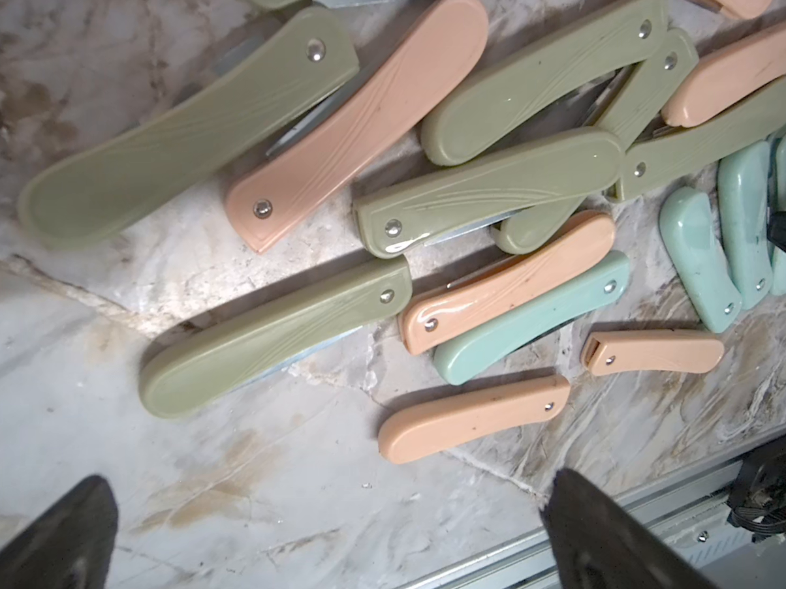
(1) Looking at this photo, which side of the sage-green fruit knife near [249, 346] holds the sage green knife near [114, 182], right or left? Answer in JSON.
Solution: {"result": "left"}
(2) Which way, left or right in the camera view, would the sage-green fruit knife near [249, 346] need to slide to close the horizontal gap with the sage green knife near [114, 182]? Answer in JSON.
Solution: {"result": "left"}
